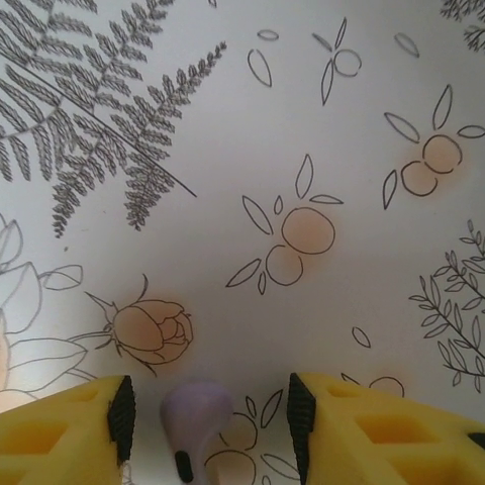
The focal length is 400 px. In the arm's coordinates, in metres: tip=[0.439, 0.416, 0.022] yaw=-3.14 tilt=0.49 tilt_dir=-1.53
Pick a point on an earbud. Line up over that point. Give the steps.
Earbud: pixel (198, 408)
Where the gripper would land: (212, 390)
Gap right in the image ~ -0.003 m
Gap up in the image ~ -0.004 m
Image right, in the arm's axes = (cos(yaw), sin(yaw)) = (cos(-3.14), sin(-3.14)) = (-1.000, -0.002)
Image up, in the arm's axes = (-sin(yaw), cos(yaw)) = (0.002, -1.000)
Move = gap right * image right + gap up * image up = -0.003 * (-1.000, -0.002) + (-0.004) * (0.002, -1.000) = (0.003, 0.004) m
Target = tip + move = (0.439, 0.416) + (0.003, 0.004) = (0.442, 0.420) m
Distance to move = sqrt(0.003**2 + 0.004**2) = 0.005 m
Already lined up (within 0.02 m)? 0.005 < 0.02, so yes
